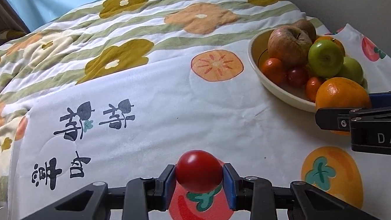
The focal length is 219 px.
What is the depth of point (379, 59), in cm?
31.5
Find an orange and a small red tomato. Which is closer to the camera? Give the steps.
Orange: at (341, 94), depth ≈ 15.6 cm
Small red tomato: at (198, 170), depth ≈ 13.5 cm
Depths: 13.5 < 15.6
Closer to the camera: small red tomato
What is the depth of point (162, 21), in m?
0.80
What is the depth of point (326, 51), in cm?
23.8
